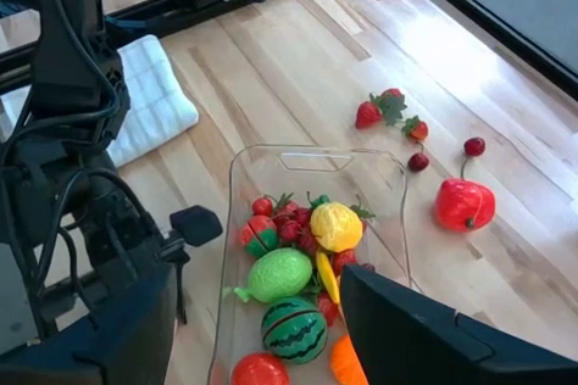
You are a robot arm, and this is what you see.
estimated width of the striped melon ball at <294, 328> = 0.060 m
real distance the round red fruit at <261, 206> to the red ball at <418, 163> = 0.205 m
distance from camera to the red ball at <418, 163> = 0.484 m
